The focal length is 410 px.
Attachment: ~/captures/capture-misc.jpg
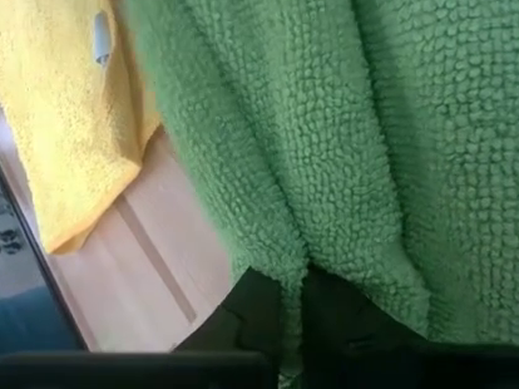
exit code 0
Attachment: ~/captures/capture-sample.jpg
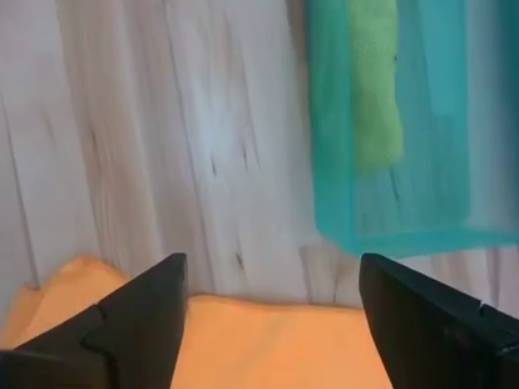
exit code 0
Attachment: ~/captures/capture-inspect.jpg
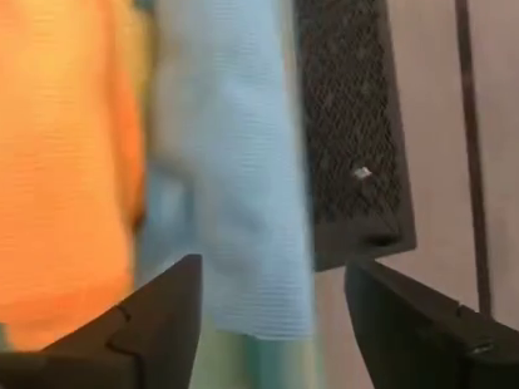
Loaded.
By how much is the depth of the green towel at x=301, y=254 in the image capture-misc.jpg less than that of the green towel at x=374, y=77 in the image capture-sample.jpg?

194 mm.

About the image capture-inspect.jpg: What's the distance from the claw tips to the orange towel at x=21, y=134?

88 mm.

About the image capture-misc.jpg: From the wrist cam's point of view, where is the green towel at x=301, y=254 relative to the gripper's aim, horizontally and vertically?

6 mm to the right, 9 mm up.

